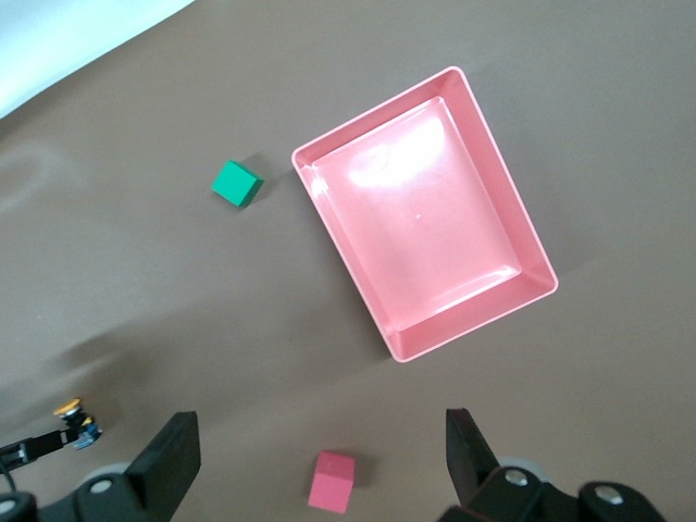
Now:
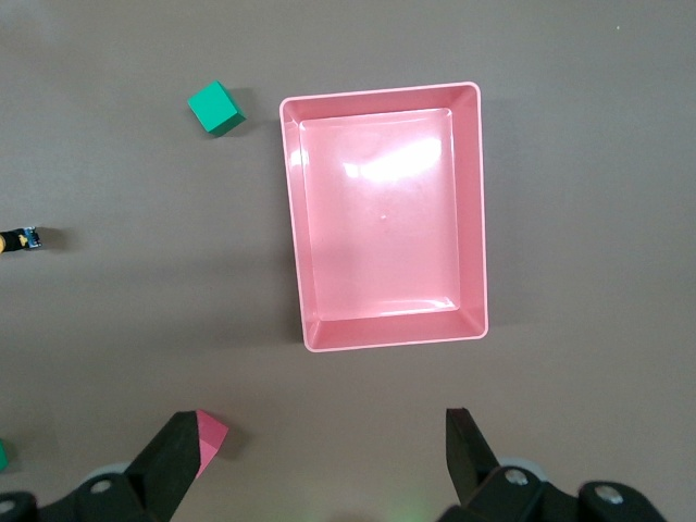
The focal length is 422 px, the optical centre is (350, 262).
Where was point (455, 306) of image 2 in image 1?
[517, 270]
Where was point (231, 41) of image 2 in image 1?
[226, 121]
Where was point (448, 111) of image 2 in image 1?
[439, 98]
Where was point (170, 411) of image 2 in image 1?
[298, 462]
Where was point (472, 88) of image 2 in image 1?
[454, 71]
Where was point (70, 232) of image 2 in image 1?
[155, 337]
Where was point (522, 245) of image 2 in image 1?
[558, 189]
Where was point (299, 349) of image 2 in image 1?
[390, 364]
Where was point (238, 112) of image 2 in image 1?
[256, 178]
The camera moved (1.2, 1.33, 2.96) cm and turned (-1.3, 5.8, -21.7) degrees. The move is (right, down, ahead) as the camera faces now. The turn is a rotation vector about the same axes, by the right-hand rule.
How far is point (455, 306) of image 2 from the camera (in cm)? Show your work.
Same point in image 1: (517, 270)
Lens distortion: small
Corrected for the turn = (517, 270) rotated by (1.3, -5.8, 21.7) degrees = (458, 312)
Disparity in y = 312 - 306 = 6 px, too small to triangulate
Depth by eye ≈ 64.3 cm
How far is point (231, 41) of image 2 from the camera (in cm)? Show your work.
Same point in image 1: (226, 121)
Lens distortion: small
Corrected for the turn = (226, 121) rotated by (1.3, -5.8, 21.7) degrees = (244, 61)
Disparity in y = 61 - 41 = 20 px
Pixels from centre = 61 - 262 = -201 px
Depth = (focal length · move down - pixels from centre · move ahead) / disparity = (422 · 1.33 - (-201) · 2.96) / 20 = (561.26 - (-594.96)) / 20 = 1156.22 / 20 = 57.8 cm
